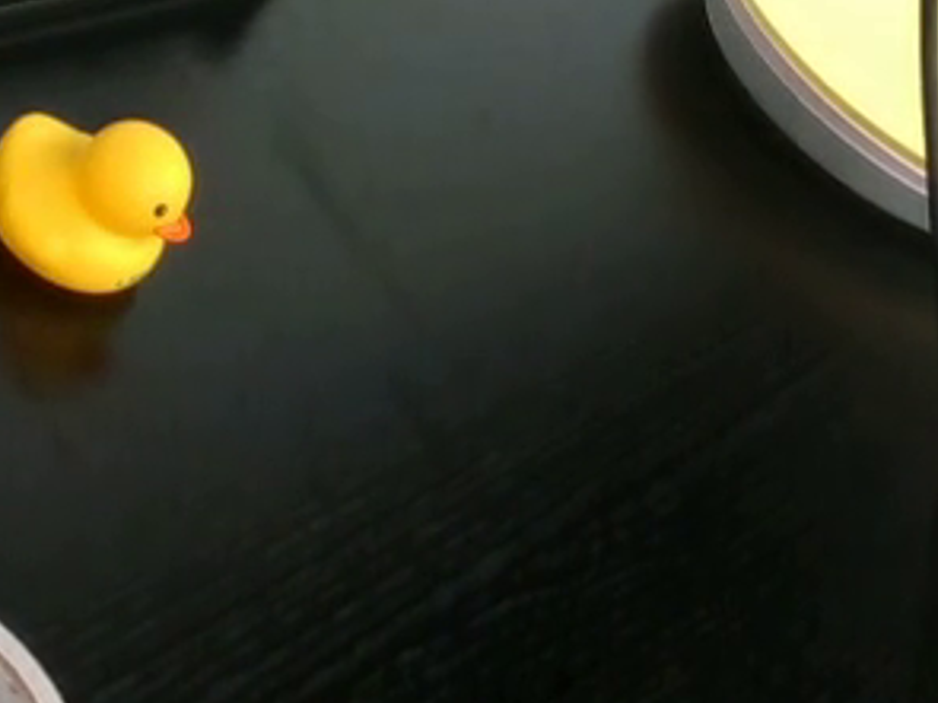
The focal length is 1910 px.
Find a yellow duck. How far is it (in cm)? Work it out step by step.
Pixel: (90, 205)
Endpoints: (81, 291), (92, 135)
Apparent size = sqrt((92 - 81)^2 + (291 - 135)^2) = 156 px
True size ≈ 4.1 cm
Depth = focal length * true size / apparent size = 1910 * 4.1 / 156 = 50.2 cm
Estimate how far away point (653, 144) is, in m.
0.71
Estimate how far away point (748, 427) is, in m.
0.61
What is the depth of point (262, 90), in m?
0.62
